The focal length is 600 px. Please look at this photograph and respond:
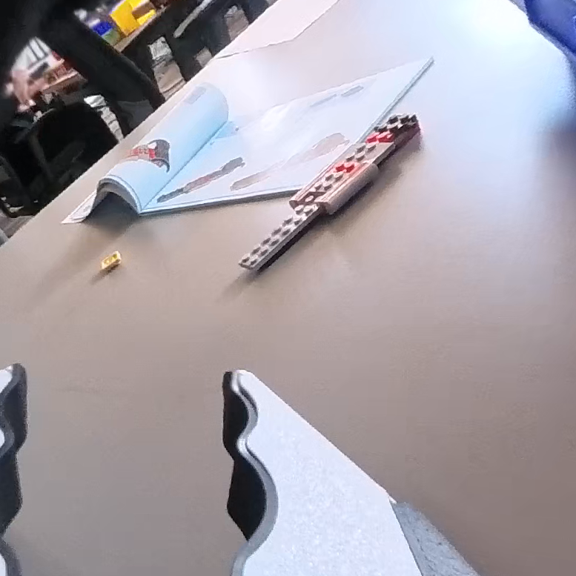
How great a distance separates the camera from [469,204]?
304 mm

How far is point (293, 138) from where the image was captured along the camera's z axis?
18.59 inches

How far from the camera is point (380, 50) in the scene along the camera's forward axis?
528 millimetres

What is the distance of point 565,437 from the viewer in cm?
18.7

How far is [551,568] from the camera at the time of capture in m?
0.156

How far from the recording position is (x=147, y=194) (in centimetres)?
52.3

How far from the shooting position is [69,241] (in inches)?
23.06

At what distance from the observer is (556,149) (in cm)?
30.9
